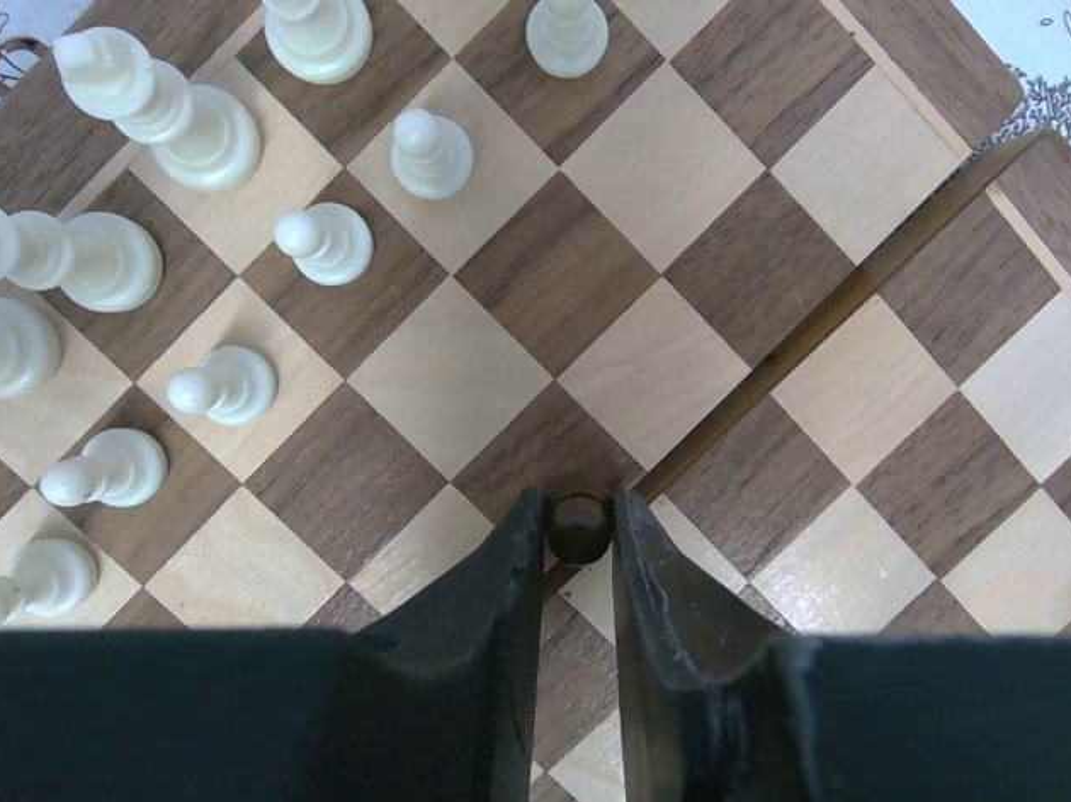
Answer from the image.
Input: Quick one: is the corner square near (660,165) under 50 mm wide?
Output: Yes.
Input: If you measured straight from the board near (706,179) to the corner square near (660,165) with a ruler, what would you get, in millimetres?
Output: 10
